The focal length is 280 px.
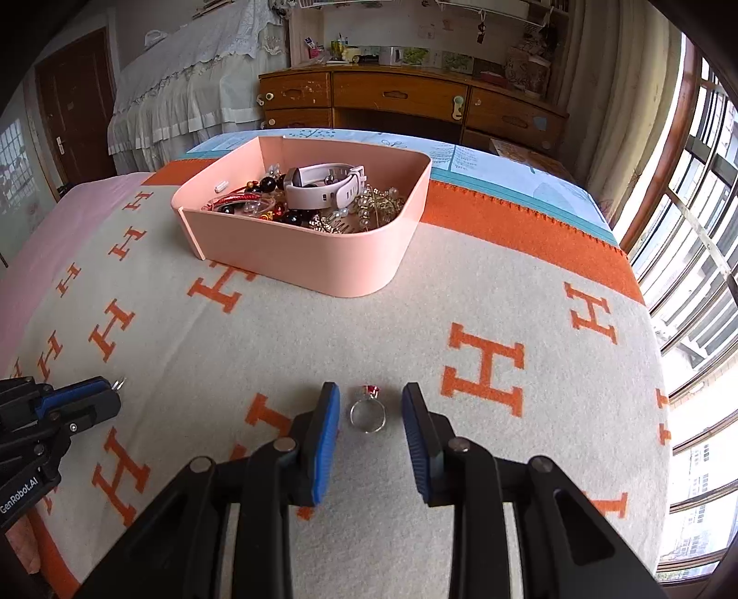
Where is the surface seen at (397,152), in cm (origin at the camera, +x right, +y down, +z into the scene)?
(2.2, -13.3, 19.9)

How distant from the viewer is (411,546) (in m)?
0.089

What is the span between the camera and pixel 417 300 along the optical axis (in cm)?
16.5

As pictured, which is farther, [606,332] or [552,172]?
[552,172]

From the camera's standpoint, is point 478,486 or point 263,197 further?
point 263,197

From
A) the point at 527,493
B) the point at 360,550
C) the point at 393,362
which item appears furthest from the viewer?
the point at 393,362

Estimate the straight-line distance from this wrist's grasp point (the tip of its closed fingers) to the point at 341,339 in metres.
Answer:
0.036

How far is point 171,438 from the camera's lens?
110 millimetres

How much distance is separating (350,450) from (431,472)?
0.056 m

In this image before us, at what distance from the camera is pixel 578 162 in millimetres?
587

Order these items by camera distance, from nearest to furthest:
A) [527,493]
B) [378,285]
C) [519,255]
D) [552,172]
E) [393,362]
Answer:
[527,493] → [393,362] → [378,285] → [519,255] → [552,172]

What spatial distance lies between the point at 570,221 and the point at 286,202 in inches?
11.14

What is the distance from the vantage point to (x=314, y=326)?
153 millimetres

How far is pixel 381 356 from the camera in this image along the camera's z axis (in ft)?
0.468

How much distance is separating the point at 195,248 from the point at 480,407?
21.3cm

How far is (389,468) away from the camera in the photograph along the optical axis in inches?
4.34

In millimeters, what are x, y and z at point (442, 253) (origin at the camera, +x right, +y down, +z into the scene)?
(51, -45, 189)

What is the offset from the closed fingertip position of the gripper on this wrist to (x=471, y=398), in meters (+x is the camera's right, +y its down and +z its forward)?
(0.049, 0.004, 0.000)

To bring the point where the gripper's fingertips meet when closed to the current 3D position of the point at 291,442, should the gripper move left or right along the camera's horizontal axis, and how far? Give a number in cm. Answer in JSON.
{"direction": "left", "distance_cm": 2.5}

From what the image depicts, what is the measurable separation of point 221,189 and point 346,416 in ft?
0.715

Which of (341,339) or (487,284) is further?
(487,284)

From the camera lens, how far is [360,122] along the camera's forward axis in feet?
3.190

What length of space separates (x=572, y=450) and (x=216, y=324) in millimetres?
215

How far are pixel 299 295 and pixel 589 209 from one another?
0.359 meters

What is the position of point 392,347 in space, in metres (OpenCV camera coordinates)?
(0.012, 0.016, 0.146)

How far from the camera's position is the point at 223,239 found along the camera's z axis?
0.160 meters

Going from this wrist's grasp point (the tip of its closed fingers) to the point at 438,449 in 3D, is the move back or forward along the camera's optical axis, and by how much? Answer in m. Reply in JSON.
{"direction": "back", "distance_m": 0.055}
